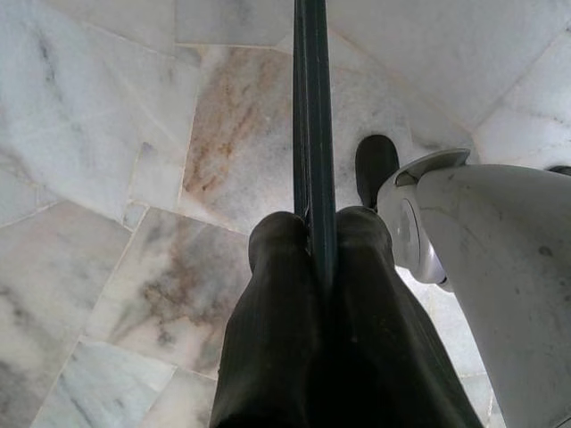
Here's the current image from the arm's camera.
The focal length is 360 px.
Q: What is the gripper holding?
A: It seems to be holding a long, thin dark bar between its fingers.
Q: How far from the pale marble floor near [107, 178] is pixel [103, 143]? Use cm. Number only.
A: 6.5
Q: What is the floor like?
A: Pale marble-like tiles with grey and brown veining.
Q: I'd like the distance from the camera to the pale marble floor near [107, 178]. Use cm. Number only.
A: 66.1
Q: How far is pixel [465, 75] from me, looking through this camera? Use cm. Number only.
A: 55.8
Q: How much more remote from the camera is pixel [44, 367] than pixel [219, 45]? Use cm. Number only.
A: 16.6
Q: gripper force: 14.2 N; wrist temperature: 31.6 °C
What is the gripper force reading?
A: 14.2 N
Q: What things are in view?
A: A long dark bar, dark gripper fingers, a pale grey curved object with a dark foot, and a stone-tiled floor.
